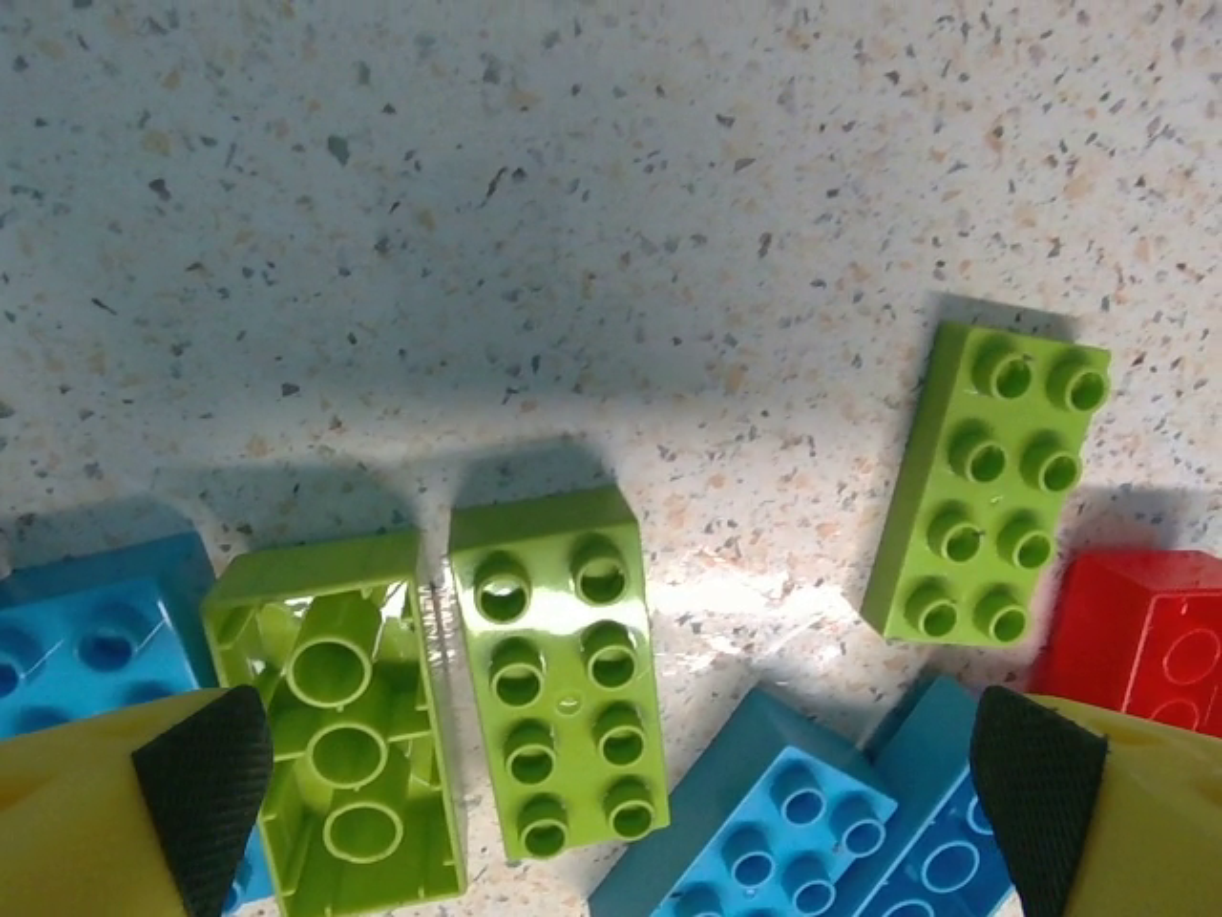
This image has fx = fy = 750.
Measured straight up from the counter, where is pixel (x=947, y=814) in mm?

It's 21 mm up.

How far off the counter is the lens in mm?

The camera is at 131 mm.

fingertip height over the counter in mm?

I'd estimate 53 mm.

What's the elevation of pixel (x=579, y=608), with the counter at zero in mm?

It's 19 mm up.

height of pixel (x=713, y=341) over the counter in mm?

It's 0 mm up.

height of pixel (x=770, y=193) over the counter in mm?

Its height is 0 mm.

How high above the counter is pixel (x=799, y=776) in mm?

Its height is 20 mm.

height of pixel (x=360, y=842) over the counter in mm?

Its height is 21 mm.

